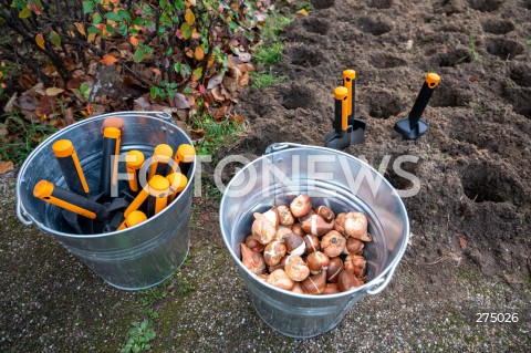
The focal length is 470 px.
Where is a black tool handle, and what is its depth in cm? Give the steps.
Position in the image: (108, 159)
Edges: (105, 196), (112, 127)
Apparent span = √((112 − 105)² + (196 − 127)²) = 69 px
Real span ≈ 12.4 cm
Distance = focal length × real span / apparent span = 470 × 12.4 / 69 = 84.5 cm
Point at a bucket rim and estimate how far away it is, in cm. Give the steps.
Position in the image: (336, 296)
Edges: (230, 180), (394, 269)
Apparent span = √((394 − 230)² + (269 − 180)²) = 187 px
Real span ≈ 25.5 cm
Distance = focal length × real span / apparent span = 470 × 25.5 / 187 = 64.1 cm
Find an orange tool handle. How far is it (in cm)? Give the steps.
Position in the image: (69, 200)
Edges: (34, 187), (106, 217)
Apparent span = √((106 − 34)² + (217 − 187)²) = 78 px
Real span ≈ 12.6 cm
Distance = focal length × real span / apparent span = 470 × 12.6 / 78 = 75.9 cm
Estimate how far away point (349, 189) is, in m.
0.851
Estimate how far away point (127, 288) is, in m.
0.875
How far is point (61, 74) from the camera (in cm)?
110.6
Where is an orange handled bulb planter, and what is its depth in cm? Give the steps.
Position in the image: (417, 111)
Edges: (405, 138), (435, 73)
Apparent span = √((435 − 405)² + (138 − 73)²) = 72 px
Real span ≈ 16.3 cm
Distance = focal length × real span / apparent span = 470 × 16.3 / 72 = 106.4 cm
